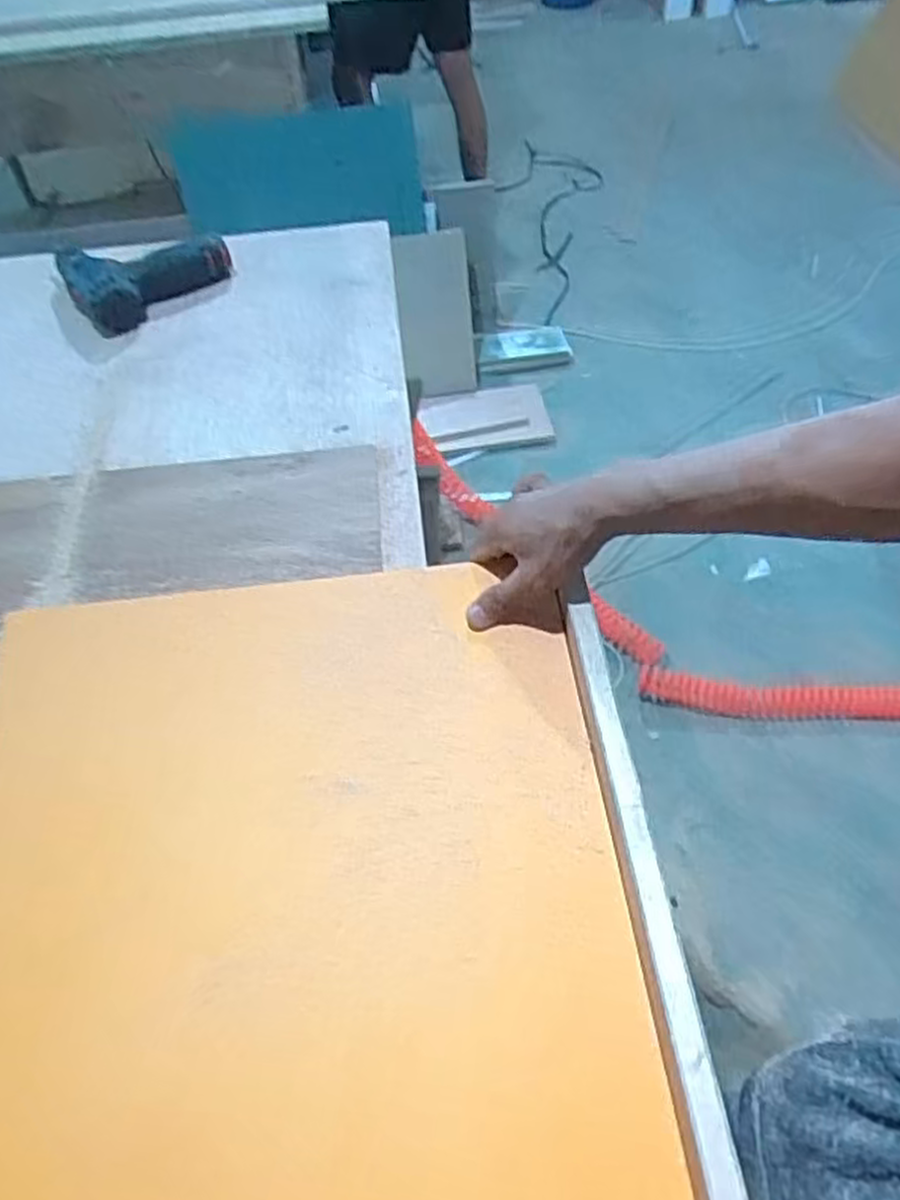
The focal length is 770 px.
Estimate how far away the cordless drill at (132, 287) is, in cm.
94.1
